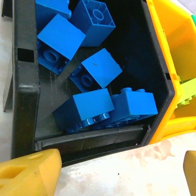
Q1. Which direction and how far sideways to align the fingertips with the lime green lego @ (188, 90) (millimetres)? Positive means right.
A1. +81

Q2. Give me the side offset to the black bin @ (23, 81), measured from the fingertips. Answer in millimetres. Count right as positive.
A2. -41

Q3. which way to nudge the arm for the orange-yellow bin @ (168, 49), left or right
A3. right

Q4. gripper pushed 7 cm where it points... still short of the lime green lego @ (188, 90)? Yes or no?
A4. yes

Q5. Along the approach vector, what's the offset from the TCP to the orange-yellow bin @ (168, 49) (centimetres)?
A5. 9.5

